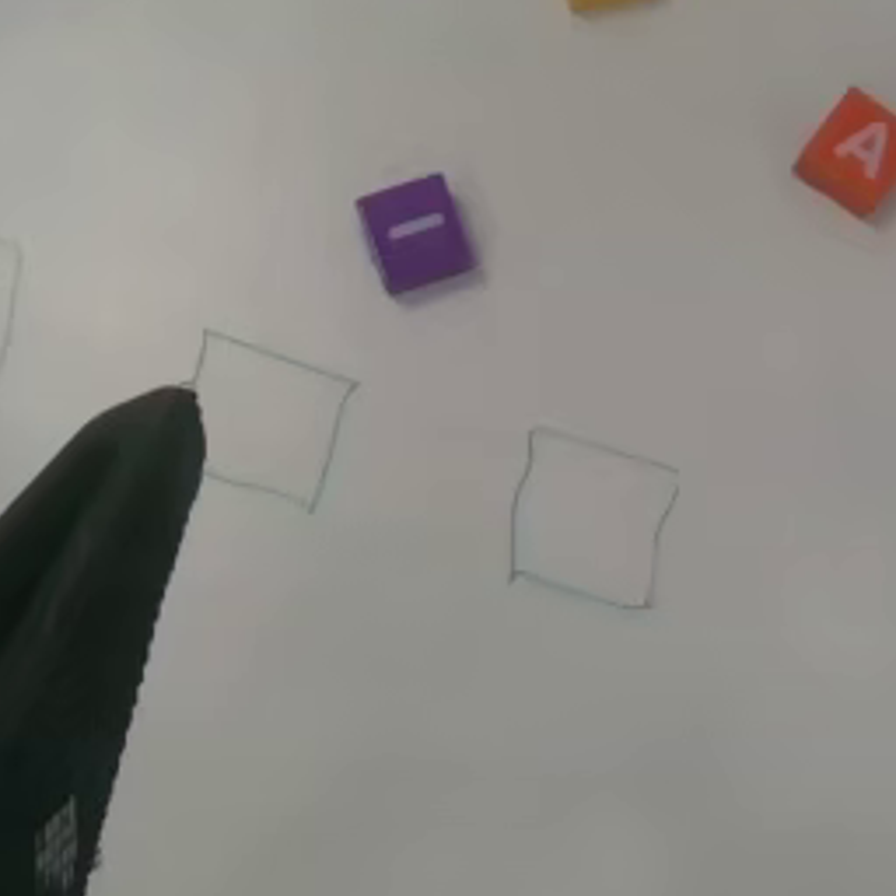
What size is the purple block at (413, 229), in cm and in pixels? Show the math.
Real size ≈ 3.1 cm
Edge pixels: (400, 188), (431, 281)
Apparent size = √((431 − 400)² + (281 − 188)²) = 98 px
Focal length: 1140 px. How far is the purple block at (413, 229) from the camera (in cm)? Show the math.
Distance = focal length × real size / apparent size = 1140 × 3.1 / 98 = 36.1 cm
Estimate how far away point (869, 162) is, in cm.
36.7
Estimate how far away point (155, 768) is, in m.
0.354
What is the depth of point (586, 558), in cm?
36.6
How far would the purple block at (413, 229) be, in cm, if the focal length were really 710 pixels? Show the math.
Distance = focal length × real size / apparent size = 710 × 3.1 / 98 = 22.5 cm
